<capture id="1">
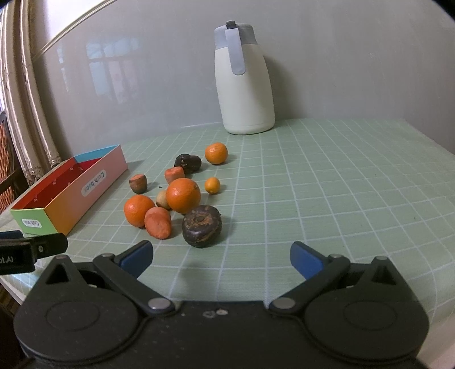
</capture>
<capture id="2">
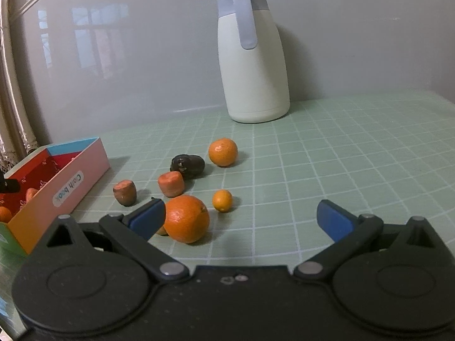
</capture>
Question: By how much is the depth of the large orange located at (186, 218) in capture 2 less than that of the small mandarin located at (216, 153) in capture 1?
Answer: 16.1 cm.

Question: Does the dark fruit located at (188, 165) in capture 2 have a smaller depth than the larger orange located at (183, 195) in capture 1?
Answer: No.

